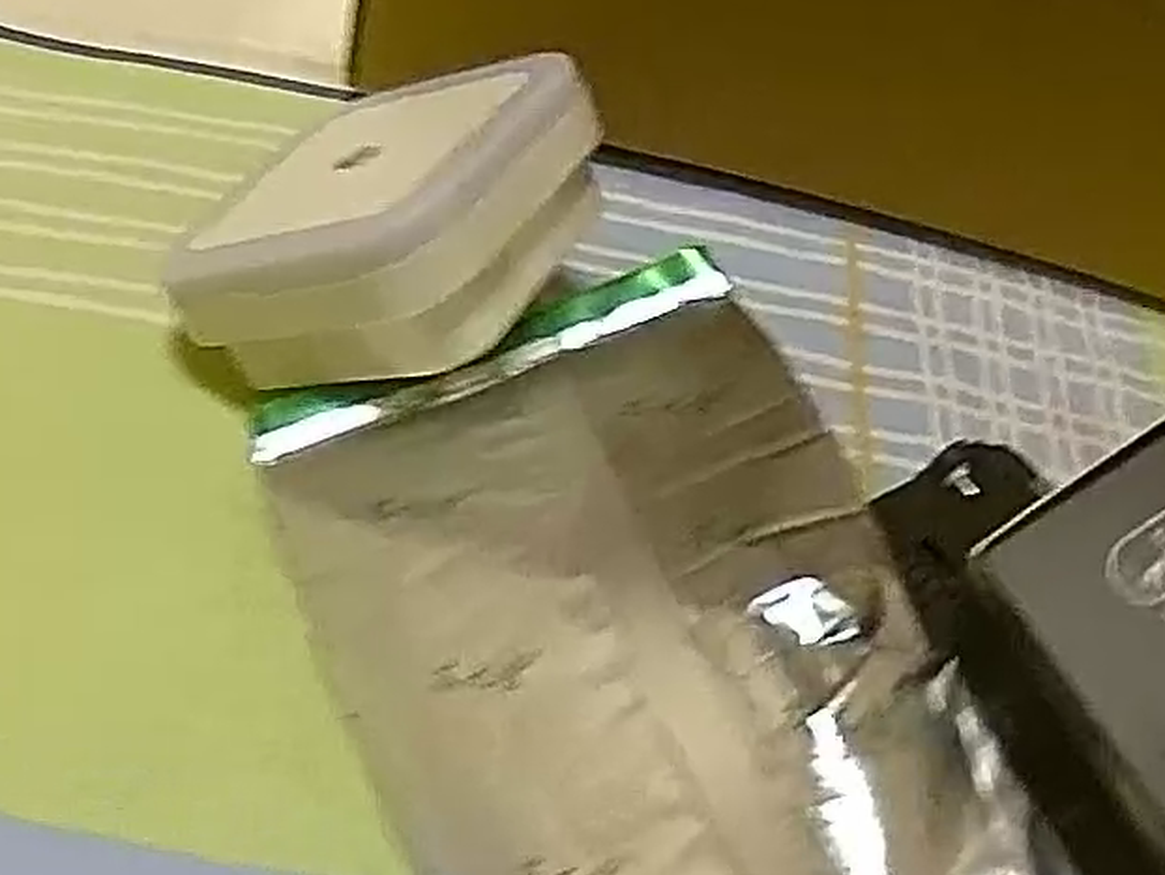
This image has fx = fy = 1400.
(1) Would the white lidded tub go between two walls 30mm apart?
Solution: No
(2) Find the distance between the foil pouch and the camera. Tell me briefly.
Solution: The camera is separated from the foil pouch by 178mm.
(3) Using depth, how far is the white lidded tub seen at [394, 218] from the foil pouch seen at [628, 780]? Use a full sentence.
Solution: A string stretched from the white lidded tub to the foil pouch would measure 90mm.
